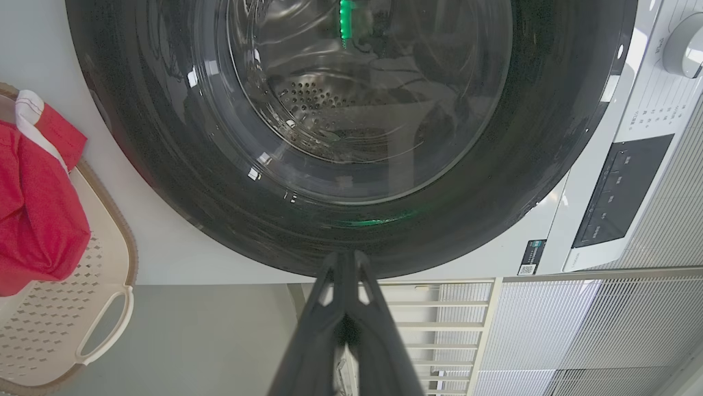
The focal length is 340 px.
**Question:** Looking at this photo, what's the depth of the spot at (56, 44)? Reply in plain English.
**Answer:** From the lens, the spot at (56, 44) is about 15.6 inches away.

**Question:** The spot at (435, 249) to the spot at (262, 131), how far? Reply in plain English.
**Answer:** The vector from the spot at (435, 249) to the spot at (262, 131) has a length of 10.8 inches.

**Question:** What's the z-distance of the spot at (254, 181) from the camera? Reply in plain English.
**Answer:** From the look of it, the spot at (254, 181) is 17.6 inches from the camera.

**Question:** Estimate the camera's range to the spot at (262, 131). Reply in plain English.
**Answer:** The spot at (262, 131) has a depth from the camera of 17.4 inches.

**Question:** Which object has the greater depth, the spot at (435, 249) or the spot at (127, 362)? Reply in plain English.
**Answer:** Of the spot at (435, 249) and the spot at (127, 362), the camera is farther from the spot at (127, 362).

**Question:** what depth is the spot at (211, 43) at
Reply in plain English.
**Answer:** In camera coordinates, the spot at (211, 43) has a depth of 15.2 inches.

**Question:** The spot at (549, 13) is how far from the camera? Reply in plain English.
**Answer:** Measured from the camera, the spot at (549, 13) is 13.1 inches away.

